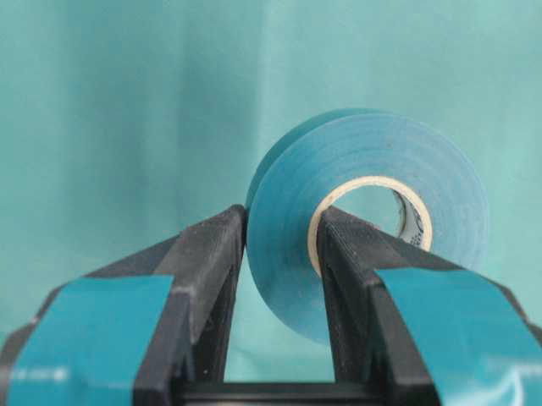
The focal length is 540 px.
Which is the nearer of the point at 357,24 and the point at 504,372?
the point at 504,372

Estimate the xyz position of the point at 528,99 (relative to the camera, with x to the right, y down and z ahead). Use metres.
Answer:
(0.128, -0.048, 0.258)

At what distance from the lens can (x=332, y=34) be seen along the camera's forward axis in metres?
0.239

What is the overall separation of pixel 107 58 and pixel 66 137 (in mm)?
38

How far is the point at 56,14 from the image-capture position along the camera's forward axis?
220 millimetres

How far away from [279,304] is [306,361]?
13.4 centimetres

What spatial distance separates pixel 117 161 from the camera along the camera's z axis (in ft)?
0.772

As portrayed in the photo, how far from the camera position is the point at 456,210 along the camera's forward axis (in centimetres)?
14.0

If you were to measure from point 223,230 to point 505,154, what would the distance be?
0.187m

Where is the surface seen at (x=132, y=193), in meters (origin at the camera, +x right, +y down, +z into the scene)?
(-0.057, -0.003, 0.239)

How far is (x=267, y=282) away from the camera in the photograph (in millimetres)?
143

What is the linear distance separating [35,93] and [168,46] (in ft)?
0.193

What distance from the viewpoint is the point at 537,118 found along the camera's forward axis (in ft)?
0.854

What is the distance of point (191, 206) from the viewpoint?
0.244 meters

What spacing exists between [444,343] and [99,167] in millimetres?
191

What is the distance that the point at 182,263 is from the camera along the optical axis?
104mm

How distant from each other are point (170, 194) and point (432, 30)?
5.51 inches

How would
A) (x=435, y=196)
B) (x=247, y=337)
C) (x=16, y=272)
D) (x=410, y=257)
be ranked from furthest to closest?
(x=247, y=337) → (x=16, y=272) → (x=435, y=196) → (x=410, y=257)

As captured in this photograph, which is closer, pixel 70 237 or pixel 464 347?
pixel 464 347

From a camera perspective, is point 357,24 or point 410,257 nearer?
point 410,257

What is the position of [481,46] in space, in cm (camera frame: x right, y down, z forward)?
(10.2, -7.1, 25.0)

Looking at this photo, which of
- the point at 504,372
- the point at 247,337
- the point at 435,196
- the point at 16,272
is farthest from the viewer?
the point at 247,337

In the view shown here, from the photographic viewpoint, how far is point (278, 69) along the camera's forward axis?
9.37 inches
